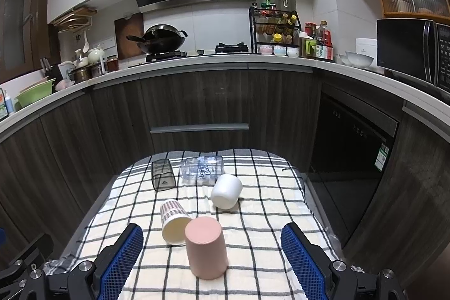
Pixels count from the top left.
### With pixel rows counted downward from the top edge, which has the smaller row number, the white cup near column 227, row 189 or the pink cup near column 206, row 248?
the white cup

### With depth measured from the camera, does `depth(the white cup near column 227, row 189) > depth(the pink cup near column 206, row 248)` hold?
yes

